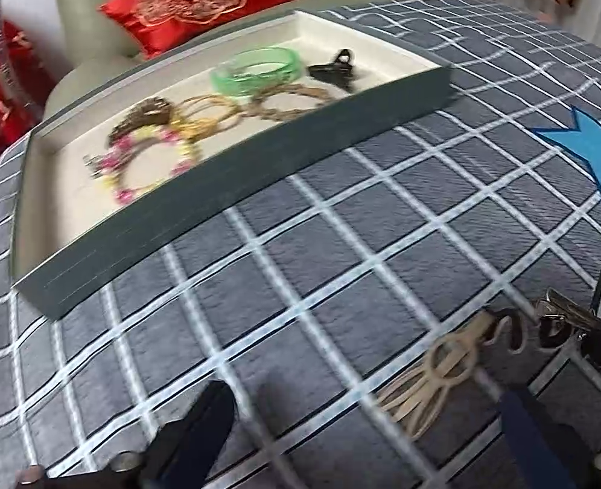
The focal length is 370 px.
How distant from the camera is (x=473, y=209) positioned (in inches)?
6.87

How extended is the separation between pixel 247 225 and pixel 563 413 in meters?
0.167

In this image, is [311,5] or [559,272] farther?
[311,5]

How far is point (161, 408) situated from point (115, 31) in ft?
3.522

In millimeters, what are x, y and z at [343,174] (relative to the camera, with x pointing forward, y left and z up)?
(202, -23, 39)

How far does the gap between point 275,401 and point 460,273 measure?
0.095m

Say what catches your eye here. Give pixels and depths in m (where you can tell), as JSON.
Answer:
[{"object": "flat beige hair clip", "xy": [438, 375], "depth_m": 0.124}, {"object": "shallow grey-walled tray", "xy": [242, 184], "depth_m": 0.193}, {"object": "translucent green bangle", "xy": [257, 69]}]

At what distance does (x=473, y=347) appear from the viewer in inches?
5.06

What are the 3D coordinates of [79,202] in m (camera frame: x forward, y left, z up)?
(0.226, 0.155, 0.032)

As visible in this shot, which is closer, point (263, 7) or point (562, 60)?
point (562, 60)

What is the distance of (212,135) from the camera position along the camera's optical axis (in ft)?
0.794

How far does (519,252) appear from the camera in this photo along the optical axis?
15.4cm

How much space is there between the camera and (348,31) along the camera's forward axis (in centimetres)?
29.4

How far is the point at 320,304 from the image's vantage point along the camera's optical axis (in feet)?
0.498

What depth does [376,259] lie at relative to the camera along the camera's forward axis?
163 mm

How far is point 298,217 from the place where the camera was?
0.608 ft

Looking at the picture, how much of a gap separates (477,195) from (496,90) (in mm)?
140
